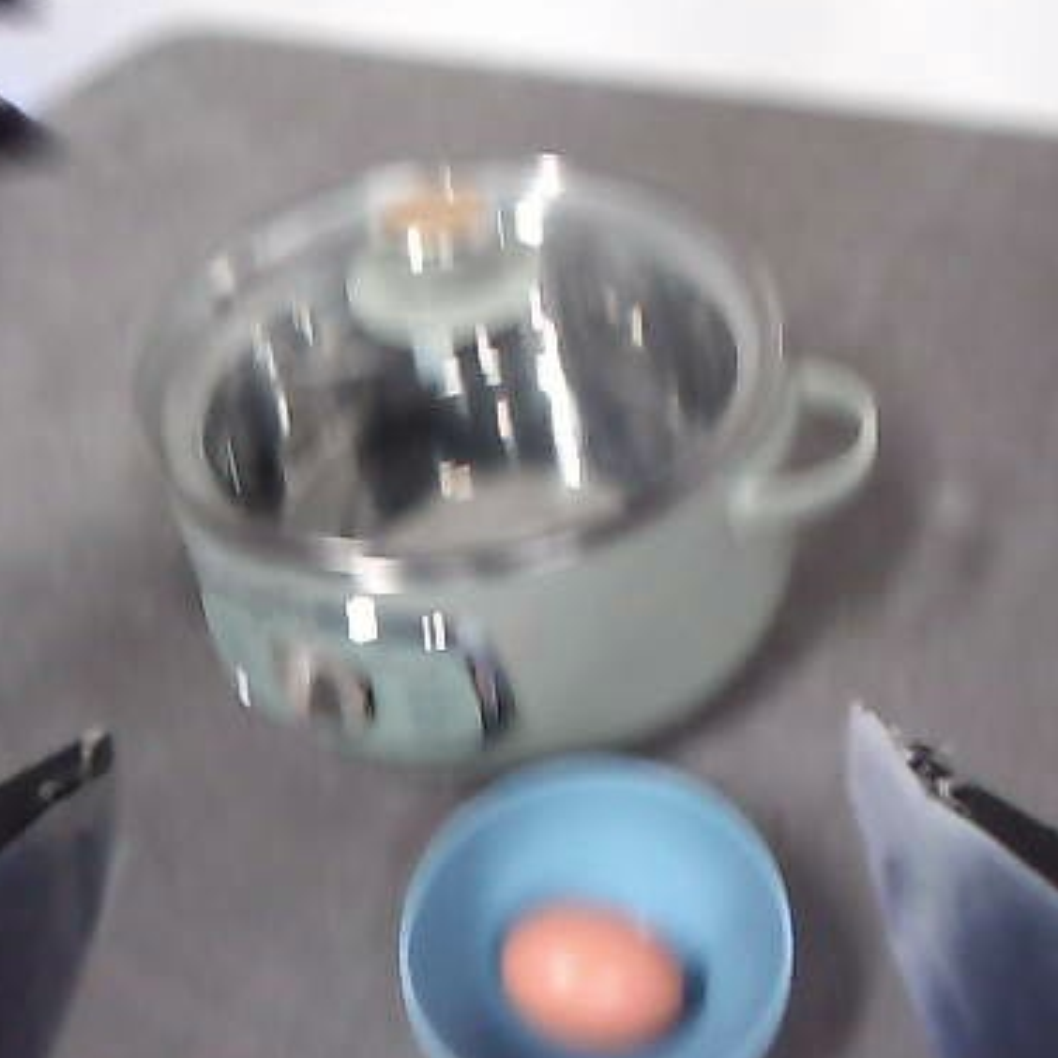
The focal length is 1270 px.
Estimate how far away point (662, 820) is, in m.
0.430
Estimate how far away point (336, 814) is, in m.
0.497
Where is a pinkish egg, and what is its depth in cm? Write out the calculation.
Position in the image: (589, 974)
Edge pixels: (502, 977), (685, 977)
Size in pixels = 685 - 502 = 183 px
Actual size ≈ 5.9 cm
Depth = focal length × actual size / size in pixels = 1270 × 5.9 / 183 = 40.9 cm
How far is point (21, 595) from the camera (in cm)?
60.9
